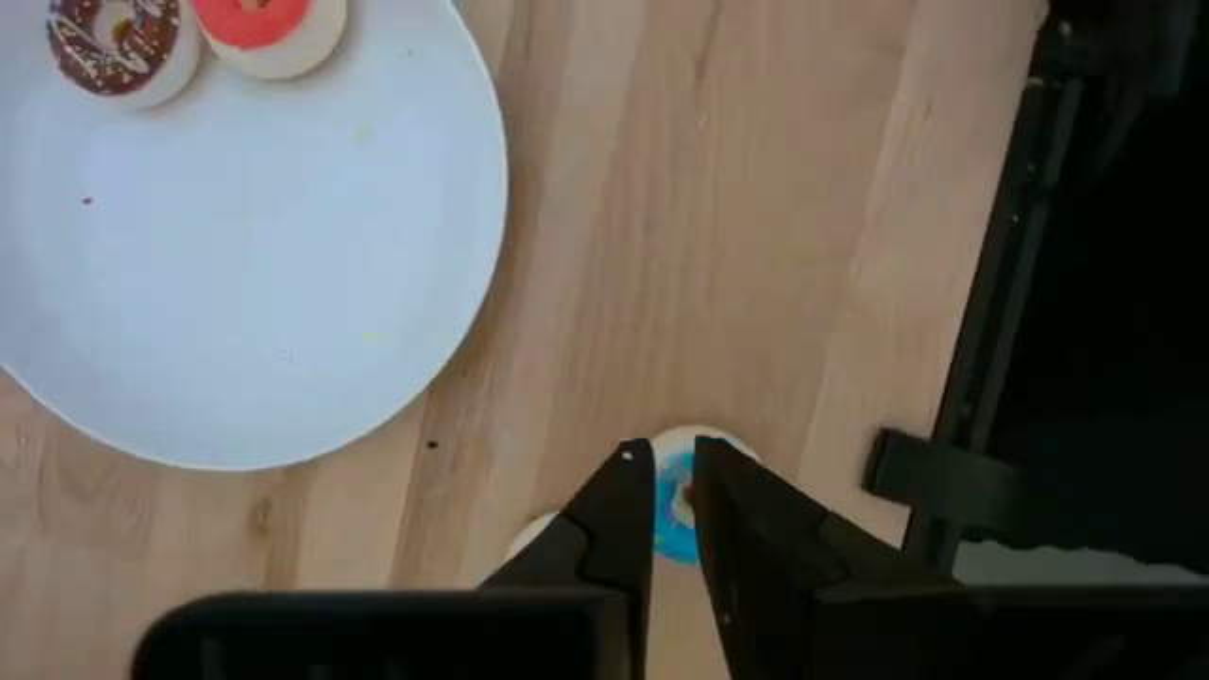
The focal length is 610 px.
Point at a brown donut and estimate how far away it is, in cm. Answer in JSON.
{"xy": [110, 53], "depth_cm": 20.2}
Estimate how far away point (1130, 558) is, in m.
0.244
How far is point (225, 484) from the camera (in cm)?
24.2
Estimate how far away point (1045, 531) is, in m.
0.242
